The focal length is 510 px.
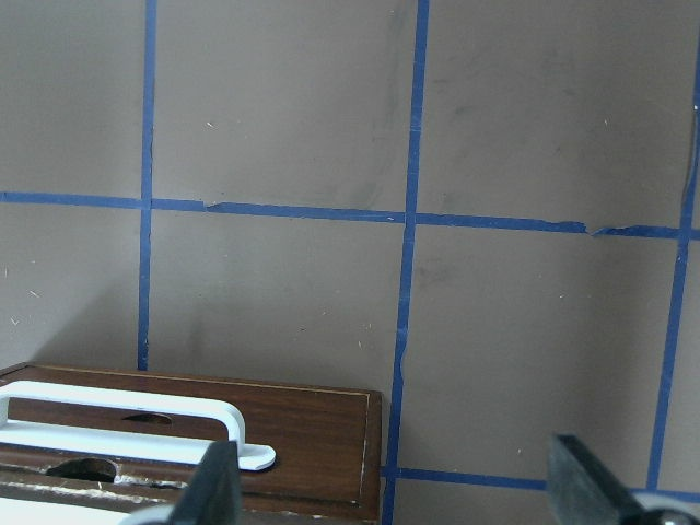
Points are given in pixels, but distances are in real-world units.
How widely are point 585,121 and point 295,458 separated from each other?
1.169 feet

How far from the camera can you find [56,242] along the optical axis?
0.48 meters

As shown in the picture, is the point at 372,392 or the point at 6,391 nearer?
the point at 6,391

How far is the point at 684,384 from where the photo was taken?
44.7cm

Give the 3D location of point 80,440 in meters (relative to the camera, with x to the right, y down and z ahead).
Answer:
(-0.170, 0.110, 0.317)

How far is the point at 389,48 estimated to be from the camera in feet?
1.44

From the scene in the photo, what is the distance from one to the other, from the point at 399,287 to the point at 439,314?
0.141ft

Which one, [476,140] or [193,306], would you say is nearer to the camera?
[476,140]

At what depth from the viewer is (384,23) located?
1.430 feet

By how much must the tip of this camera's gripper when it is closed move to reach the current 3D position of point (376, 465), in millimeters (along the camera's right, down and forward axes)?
(4, 70, 163)

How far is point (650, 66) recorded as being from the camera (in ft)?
1.39

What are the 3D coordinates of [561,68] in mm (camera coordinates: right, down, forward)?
(178, -166, 428)

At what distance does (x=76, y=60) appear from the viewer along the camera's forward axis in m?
0.46

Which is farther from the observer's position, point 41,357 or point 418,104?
point 41,357

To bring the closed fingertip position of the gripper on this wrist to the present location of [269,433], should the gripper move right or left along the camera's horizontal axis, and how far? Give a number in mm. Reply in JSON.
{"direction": "left", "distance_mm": 71}

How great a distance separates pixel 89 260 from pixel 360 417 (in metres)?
0.29

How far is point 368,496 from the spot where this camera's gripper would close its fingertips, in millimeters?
146

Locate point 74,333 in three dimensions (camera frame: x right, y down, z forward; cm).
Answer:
(-26.4, 6.6, 48.4)

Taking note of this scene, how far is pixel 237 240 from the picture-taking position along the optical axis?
18.25 inches

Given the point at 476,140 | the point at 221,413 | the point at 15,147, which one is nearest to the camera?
the point at 221,413

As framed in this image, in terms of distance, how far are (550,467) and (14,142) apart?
522 mm

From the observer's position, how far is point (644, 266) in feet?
1.44

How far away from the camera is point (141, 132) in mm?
461

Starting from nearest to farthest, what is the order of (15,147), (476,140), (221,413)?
(221,413), (476,140), (15,147)

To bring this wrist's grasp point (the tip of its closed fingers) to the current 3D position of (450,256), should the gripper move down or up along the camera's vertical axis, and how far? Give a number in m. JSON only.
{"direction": "up", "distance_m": 0.065}

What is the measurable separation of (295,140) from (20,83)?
26.2 cm

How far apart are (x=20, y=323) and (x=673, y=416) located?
0.61m
